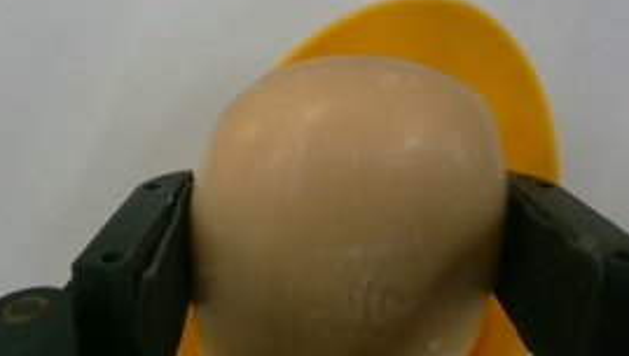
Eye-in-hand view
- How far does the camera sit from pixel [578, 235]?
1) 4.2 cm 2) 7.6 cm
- 2
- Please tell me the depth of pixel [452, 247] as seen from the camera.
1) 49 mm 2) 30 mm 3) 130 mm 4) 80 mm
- 4
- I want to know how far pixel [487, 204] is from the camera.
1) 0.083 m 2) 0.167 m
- 1
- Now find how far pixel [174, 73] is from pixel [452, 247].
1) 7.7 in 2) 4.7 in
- 2
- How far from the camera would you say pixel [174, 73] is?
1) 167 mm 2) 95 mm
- 1
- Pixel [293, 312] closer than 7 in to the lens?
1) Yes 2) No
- 1
